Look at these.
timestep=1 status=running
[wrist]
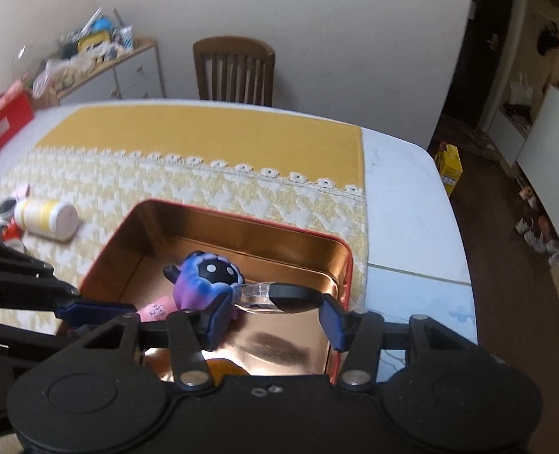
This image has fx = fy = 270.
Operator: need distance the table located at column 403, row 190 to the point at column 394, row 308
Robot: As the crow flies, the table located at column 403, row 190 to the point at column 394, row 308 is 17.1 cm.
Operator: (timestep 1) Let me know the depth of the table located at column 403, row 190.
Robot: The table located at column 403, row 190 appears at a camera distance of 33.3 cm.
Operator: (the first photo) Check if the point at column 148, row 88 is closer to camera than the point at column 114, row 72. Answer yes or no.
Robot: No
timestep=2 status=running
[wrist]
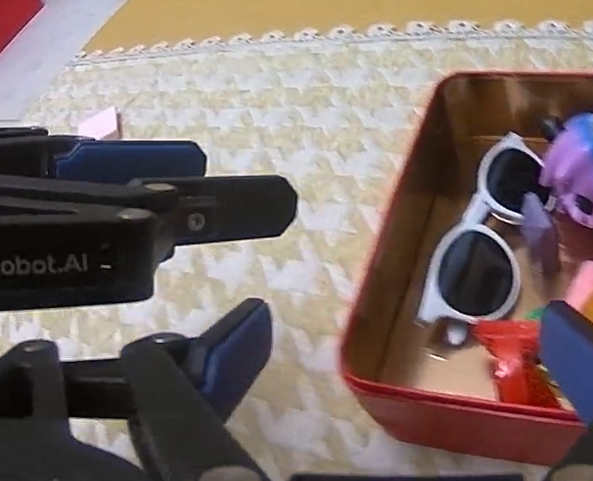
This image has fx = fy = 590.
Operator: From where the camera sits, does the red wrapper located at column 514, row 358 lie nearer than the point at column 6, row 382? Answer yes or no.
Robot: No
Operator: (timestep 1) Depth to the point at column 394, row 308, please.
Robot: The depth of the point at column 394, row 308 is 22.8 cm.
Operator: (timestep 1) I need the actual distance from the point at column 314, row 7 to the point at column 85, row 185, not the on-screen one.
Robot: The distance separating the point at column 314, row 7 and the point at column 85, row 185 is roughly 97.2 cm.
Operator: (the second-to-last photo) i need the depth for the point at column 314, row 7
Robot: The point at column 314, row 7 appears at a camera distance of 77.2 cm.
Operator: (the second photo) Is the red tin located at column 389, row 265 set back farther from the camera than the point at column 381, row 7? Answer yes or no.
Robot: No
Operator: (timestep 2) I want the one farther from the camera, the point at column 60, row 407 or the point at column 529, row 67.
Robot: Given the point at column 60, row 407 and the point at column 529, row 67, the farther one from the lens is the point at column 529, row 67.
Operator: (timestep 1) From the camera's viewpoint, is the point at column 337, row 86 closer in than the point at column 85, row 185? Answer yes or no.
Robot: No
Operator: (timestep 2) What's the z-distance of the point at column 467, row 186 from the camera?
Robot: In camera coordinates, the point at column 467, row 186 has a depth of 32.4 cm.
